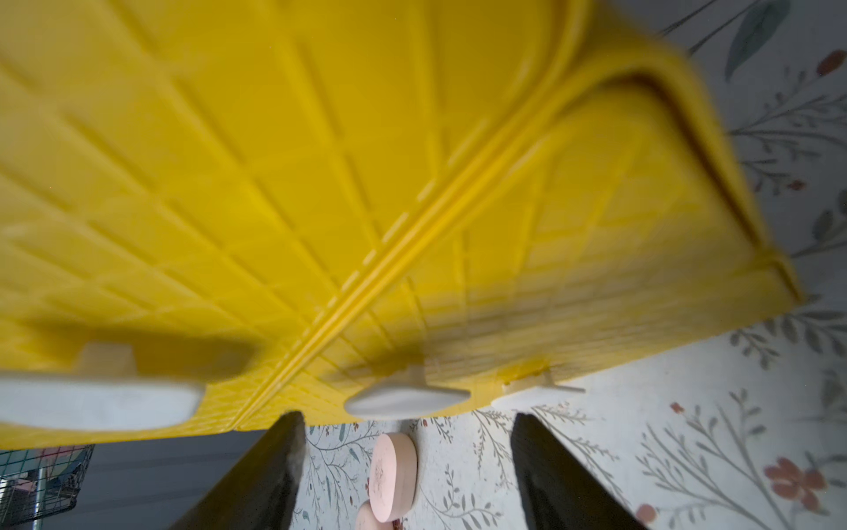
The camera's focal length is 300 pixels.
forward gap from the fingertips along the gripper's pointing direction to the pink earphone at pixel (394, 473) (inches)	3.1
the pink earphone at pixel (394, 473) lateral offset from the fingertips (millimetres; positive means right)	-13
